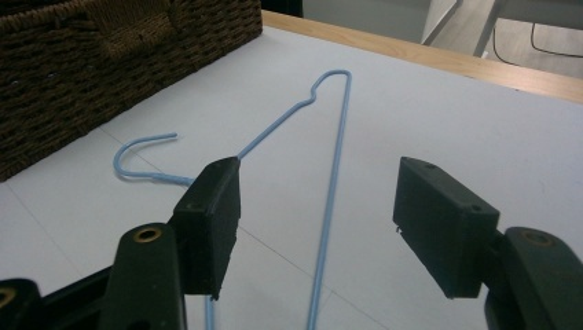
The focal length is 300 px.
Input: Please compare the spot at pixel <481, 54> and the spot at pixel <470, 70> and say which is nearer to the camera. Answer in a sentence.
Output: It looks like the spot at pixel <470, 70> is nearer.
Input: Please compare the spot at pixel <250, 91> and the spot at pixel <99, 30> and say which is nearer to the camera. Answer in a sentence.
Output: It looks like the spot at pixel <99, 30> is nearer.
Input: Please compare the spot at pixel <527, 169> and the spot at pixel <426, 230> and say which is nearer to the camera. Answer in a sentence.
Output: It looks like the spot at pixel <426, 230> is nearer.
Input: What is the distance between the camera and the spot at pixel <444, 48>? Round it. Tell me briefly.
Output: 170 centimetres, roughly.
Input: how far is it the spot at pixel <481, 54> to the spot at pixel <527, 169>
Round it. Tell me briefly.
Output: roughly 155 centimetres
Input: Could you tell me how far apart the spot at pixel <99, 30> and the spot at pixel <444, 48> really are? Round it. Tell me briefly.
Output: Somewhere around 186 centimetres.
